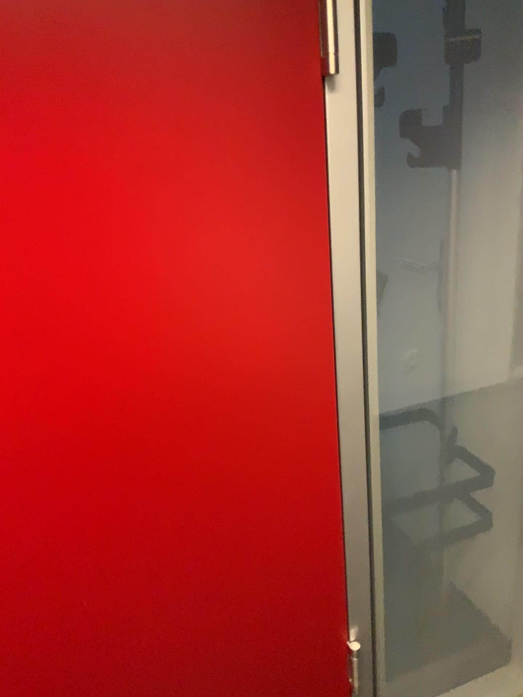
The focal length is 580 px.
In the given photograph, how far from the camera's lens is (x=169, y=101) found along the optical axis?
739 millimetres

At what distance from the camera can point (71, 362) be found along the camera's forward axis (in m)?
0.79

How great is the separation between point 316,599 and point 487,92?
3.68 feet

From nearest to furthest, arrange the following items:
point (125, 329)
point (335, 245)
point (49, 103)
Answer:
point (49, 103) < point (125, 329) < point (335, 245)

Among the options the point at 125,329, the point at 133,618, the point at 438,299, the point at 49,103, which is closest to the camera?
the point at 49,103

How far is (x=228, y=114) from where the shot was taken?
771 mm

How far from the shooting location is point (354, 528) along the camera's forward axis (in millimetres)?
1057

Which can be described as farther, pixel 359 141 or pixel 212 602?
pixel 212 602

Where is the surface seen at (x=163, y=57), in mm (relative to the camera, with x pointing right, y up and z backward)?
(-121, 355, -722)

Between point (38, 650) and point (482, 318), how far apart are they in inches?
46.5

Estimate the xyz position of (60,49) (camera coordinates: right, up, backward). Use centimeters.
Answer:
(-24, 34, -68)

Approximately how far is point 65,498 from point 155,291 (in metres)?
0.33

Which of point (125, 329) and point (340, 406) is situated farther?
point (340, 406)

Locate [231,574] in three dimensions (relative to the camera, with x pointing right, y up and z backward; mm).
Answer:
(-50, -404, -998)

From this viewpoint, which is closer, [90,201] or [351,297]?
[90,201]

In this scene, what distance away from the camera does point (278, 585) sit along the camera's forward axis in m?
1.04

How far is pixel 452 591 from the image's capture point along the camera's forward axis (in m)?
1.24

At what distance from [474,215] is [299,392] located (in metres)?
0.76

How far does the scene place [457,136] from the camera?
54.4 inches

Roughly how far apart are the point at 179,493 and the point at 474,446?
3.20ft

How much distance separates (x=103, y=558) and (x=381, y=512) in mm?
1447

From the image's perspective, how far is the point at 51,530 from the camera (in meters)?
0.86

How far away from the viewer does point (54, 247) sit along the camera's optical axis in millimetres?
744
